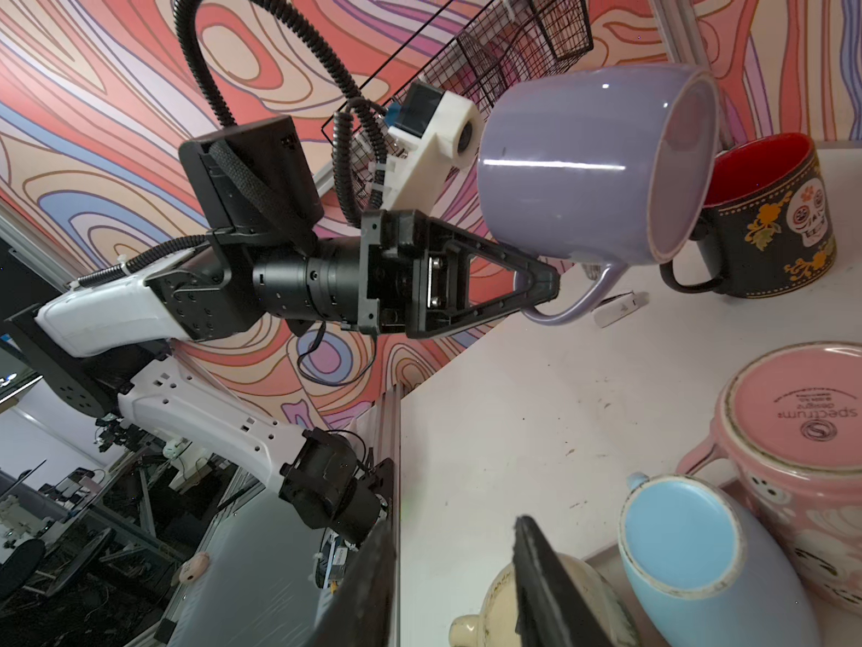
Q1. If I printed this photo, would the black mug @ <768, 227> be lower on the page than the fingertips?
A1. No.

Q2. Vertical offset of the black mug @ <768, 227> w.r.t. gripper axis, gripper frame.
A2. 0.014 m up.

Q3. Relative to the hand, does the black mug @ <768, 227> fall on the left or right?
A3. Right.

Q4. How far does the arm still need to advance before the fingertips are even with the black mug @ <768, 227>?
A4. Approximately 0.269 m.

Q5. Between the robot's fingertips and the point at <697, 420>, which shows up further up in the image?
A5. The point at <697, 420>.

